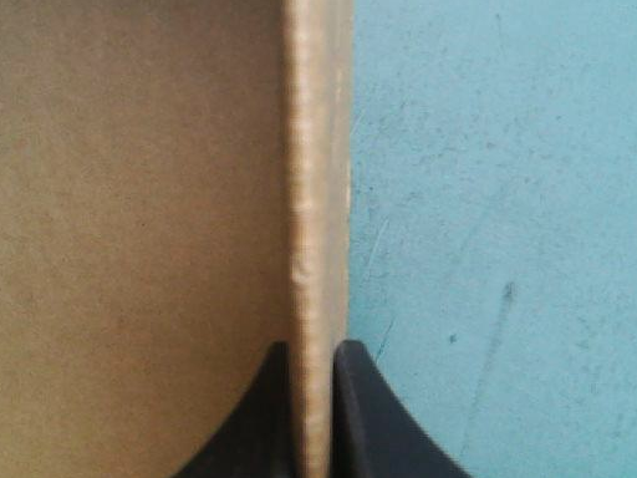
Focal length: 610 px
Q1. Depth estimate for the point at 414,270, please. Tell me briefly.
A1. About 317mm.

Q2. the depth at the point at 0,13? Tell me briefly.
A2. Around 152mm.

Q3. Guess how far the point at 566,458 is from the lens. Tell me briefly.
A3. Close to 312mm.

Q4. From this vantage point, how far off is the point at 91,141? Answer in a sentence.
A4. It's about 157mm away.

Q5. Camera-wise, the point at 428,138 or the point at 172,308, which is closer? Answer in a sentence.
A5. The point at 172,308 is nearer the lens.

